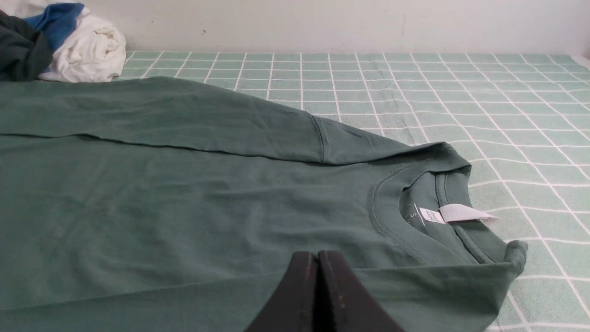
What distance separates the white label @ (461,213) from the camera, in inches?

about 14.5 inches

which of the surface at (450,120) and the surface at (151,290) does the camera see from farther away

the surface at (450,120)

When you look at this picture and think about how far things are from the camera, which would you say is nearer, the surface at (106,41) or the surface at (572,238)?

the surface at (572,238)

